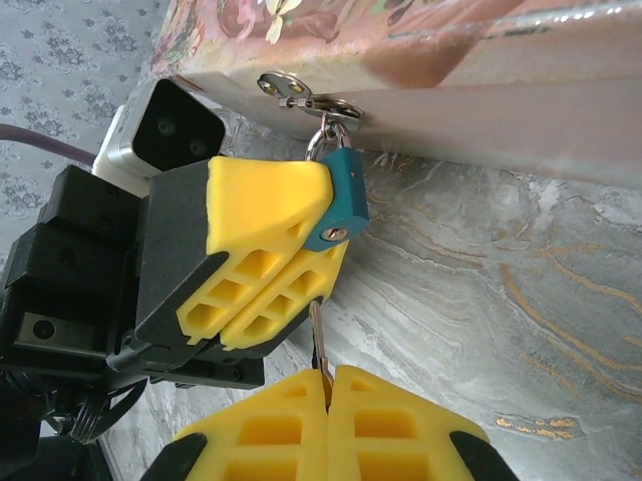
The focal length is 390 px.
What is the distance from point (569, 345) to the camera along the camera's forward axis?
0.12 m

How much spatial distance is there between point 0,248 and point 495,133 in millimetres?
710

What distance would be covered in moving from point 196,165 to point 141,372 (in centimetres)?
6.9

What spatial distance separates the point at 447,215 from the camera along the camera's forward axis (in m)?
0.15

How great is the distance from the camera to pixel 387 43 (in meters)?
0.08

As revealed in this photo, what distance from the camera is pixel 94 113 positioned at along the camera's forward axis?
63.1 centimetres

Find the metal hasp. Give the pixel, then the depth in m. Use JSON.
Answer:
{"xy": [330, 107], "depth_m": 0.121}

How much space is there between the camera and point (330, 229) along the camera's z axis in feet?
0.38

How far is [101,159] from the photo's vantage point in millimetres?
173

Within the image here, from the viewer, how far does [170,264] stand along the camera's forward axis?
4.43 inches

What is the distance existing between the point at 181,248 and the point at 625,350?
0.13 meters

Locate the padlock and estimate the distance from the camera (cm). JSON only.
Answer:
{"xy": [342, 201], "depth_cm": 11.0}

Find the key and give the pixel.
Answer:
(318,336)

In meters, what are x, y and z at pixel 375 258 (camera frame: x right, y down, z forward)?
(0.024, 0.008, 0.177)

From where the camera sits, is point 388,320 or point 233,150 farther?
point 233,150

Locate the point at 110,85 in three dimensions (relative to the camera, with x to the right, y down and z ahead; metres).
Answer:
(-0.349, -0.256, 0.640)

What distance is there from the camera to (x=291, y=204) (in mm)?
110

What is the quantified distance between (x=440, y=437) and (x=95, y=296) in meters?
0.12

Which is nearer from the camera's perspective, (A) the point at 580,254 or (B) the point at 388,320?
(A) the point at 580,254

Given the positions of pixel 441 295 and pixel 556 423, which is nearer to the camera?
pixel 556 423
